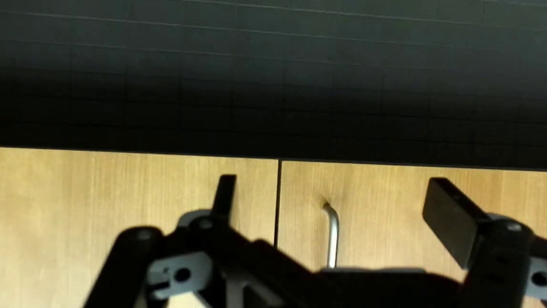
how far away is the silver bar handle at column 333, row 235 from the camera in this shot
35.8 cm, roughly.
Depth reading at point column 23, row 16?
It's 63.7 cm away.
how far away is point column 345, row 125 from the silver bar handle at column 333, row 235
I get 40.7 cm.
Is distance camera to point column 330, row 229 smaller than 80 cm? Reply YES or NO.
YES
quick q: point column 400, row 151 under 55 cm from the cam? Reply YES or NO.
NO
